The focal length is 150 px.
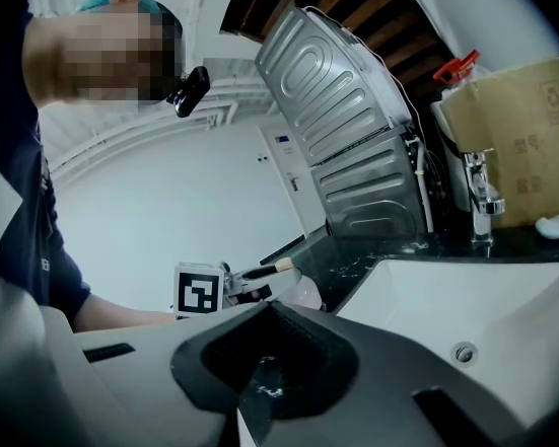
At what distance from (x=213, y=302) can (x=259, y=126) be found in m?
2.78

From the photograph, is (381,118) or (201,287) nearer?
(201,287)

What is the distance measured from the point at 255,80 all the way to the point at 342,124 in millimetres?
1755

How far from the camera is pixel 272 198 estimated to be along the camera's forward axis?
2355 mm

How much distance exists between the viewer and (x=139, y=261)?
4.742ft

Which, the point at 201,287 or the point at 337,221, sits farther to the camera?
the point at 337,221

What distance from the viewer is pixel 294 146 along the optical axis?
2.63 m

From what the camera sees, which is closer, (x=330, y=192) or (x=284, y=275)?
(x=284, y=275)

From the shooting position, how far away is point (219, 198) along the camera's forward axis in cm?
197.6

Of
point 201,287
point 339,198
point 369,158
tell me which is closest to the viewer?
point 201,287

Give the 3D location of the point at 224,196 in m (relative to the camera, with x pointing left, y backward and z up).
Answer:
(0.750, -2.008, 0.376)

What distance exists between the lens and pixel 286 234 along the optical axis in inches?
96.55

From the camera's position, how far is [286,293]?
256 millimetres

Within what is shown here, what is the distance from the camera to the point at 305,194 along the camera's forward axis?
266.2cm

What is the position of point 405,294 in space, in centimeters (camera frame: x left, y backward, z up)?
(-22.0, -21.3, -12.4)

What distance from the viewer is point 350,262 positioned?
37.0 cm

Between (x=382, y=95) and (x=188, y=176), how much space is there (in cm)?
210.7

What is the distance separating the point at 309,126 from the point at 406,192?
0.55 m

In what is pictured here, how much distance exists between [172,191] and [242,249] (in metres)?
1.23

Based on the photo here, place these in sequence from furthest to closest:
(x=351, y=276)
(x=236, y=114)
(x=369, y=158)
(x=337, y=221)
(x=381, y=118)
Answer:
1. (x=236, y=114)
2. (x=337, y=221)
3. (x=369, y=158)
4. (x=381, y=118)
5. (x=351, y=276)

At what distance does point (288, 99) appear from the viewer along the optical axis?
711mm

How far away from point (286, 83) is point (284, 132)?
2101 mm

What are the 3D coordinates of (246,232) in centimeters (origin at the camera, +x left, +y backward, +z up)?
(47.2, -213.1, -13.0)
